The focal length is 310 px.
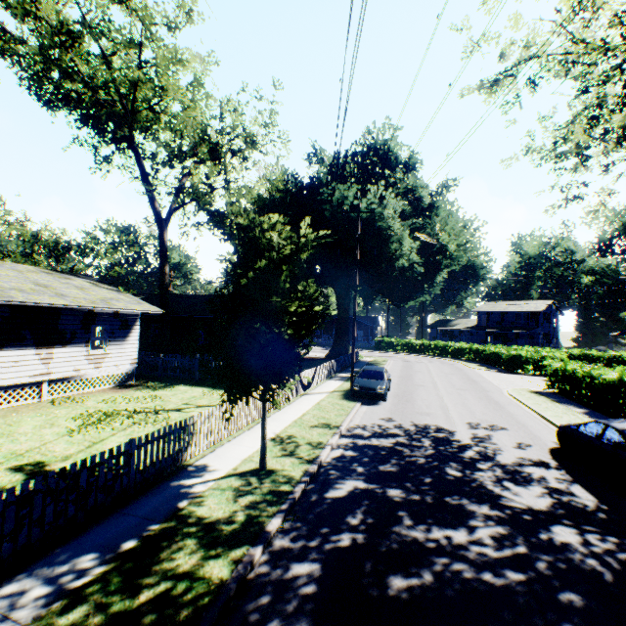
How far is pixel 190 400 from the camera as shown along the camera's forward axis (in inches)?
625

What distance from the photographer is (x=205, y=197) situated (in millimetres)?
24234

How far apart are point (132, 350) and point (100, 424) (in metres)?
8.15

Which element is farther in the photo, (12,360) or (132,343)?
(132,343)

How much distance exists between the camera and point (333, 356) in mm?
38062

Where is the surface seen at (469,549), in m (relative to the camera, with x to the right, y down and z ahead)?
(2.94, 4.45, 5.89)

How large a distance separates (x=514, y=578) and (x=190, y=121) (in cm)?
2434

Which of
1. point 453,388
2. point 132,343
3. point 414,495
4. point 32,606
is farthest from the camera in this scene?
point 453,388

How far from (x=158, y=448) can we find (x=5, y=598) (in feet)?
11.9

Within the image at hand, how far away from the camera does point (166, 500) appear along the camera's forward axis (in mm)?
6906

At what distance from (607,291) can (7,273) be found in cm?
10493

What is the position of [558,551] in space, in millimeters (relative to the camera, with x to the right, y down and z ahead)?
(4670, 4521, 5941)

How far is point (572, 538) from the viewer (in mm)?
6336

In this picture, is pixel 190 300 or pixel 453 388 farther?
pixel 190 300

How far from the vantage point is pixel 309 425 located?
1237 centimetres

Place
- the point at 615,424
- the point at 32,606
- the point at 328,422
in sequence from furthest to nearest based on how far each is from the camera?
the point at 328,422, the point at 615,424, the point at 32,606

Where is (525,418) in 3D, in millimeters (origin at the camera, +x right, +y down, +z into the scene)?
(10408, 5144, 15312)

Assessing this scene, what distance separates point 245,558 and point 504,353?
122 ft

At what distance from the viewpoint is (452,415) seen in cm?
1521

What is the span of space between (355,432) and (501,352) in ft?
96.9

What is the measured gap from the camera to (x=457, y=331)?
62938mm

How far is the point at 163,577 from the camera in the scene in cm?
484
